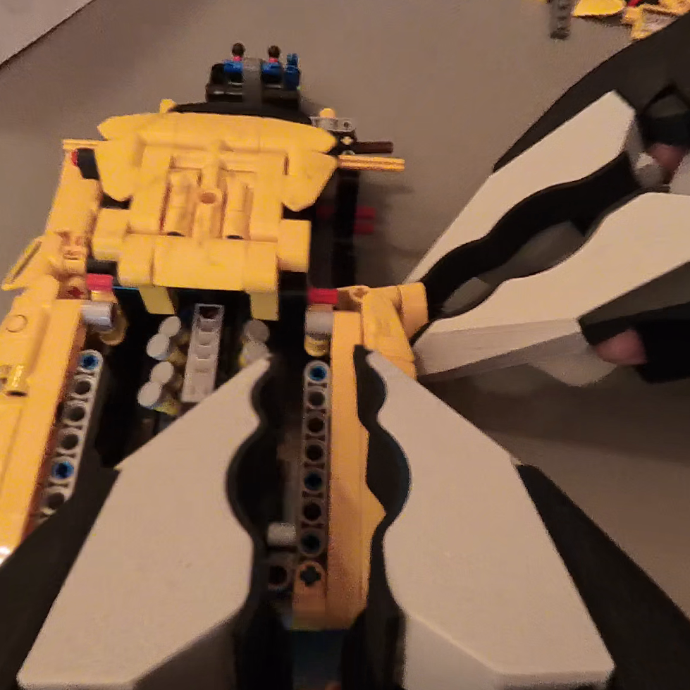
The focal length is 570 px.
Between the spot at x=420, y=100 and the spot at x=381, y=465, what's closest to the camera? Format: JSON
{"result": "spot at x=381, y=465"}
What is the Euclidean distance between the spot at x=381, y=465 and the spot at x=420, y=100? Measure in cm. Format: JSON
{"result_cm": 23.8}
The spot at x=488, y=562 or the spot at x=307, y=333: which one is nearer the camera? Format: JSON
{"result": "spot at x=488, y=562"}
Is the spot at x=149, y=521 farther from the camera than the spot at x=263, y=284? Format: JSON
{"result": false}
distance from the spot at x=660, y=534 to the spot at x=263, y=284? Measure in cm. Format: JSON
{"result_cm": 16.0}
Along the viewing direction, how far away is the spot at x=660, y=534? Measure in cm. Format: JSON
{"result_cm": 19.4}
